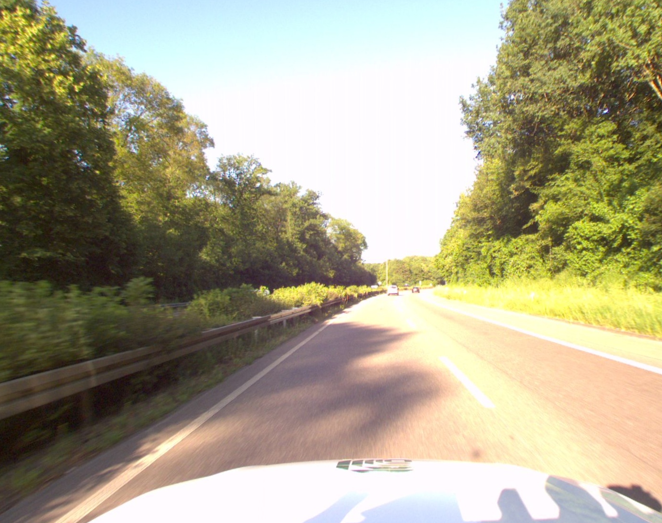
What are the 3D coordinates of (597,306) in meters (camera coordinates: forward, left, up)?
(16.82, -10.23, -1.73)

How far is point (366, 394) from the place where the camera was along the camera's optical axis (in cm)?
646

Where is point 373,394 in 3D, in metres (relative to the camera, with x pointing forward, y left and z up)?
(6.46, -0.63, -1.88)

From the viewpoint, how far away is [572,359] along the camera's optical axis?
8.95m

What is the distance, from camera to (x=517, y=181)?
35.1m

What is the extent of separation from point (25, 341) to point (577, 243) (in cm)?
2792

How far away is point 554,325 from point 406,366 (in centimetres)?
1068

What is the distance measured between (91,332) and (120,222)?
31810mm

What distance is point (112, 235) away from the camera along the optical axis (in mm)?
33420

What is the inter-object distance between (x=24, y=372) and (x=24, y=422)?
644mm

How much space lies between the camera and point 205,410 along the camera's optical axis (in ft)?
19.1

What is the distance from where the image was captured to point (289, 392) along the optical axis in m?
6.75

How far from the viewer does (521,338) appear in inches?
504

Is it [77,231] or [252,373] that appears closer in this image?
[252,373]

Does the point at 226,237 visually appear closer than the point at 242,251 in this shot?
No

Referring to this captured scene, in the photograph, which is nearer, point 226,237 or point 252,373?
point 252,373

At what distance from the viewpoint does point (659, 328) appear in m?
12.5

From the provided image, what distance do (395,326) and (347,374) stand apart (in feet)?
32.8

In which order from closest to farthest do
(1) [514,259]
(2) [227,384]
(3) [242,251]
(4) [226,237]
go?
(2) [227,384] < (1) [514,259] < (3) [242,251] < (4) [226,237]

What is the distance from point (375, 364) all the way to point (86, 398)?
16.1ft

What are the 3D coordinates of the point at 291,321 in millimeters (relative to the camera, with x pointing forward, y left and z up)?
(19453, 1583, -2539)

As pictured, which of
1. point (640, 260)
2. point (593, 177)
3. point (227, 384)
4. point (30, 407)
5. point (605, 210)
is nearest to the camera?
point (30, 407)

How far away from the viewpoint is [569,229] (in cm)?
2654
